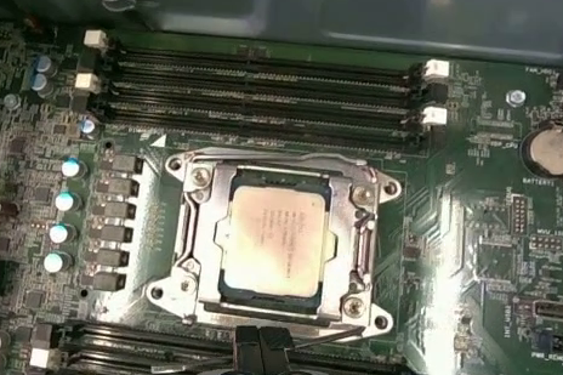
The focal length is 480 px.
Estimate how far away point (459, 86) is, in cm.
21.7
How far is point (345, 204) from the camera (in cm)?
20.3
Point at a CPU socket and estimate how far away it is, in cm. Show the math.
Pixel: (276, 242)
Edge pixels: (177, 236), (373, 249)
Span in pixels = √((373 - 177)² + (249 - 236)²) = 196 px
Physical span ≈ 8.3 cm
Distance from the camera = focal length × physical span / span in pixels = 480 × 8.3 / 196 = 20.3 cm
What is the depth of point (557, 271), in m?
0.200
